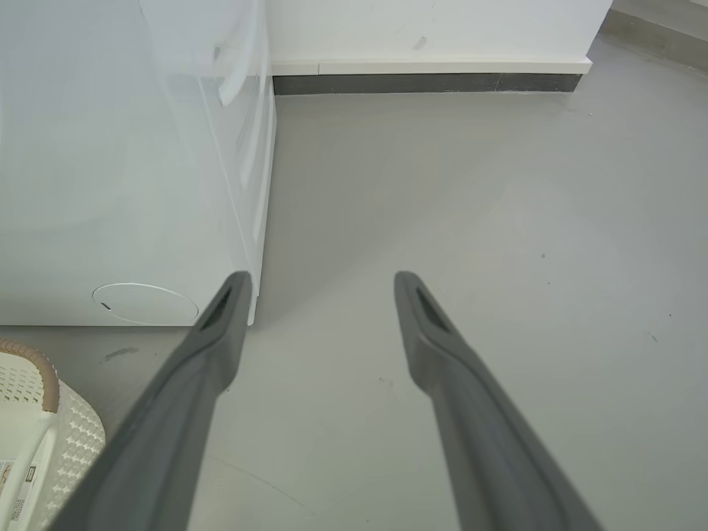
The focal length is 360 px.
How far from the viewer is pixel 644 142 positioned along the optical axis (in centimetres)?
75.5

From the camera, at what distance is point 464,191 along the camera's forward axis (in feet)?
2.145

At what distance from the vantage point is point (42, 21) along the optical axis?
0.154 meters

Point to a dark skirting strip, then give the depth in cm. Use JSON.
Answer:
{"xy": [428, 83], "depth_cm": 80.7}

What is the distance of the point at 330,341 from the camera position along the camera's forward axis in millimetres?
480

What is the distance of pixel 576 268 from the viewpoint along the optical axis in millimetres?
570

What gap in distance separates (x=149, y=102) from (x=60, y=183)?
0.351ft

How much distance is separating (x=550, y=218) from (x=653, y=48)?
0.761 meters

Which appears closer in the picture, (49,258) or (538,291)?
(49,258)

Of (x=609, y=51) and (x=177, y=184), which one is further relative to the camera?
(x=609, y=51)

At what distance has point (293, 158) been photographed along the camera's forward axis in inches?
27.18

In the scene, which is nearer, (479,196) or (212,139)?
(212,139)

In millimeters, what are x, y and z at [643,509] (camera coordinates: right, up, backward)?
(303, -257, -392)

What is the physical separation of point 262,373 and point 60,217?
28.2 centimetres

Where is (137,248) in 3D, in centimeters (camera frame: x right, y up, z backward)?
(-19.4, 1.6, -30.5)

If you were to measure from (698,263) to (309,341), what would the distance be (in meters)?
0.607

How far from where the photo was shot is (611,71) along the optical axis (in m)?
0.919

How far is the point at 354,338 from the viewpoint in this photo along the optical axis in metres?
0.485
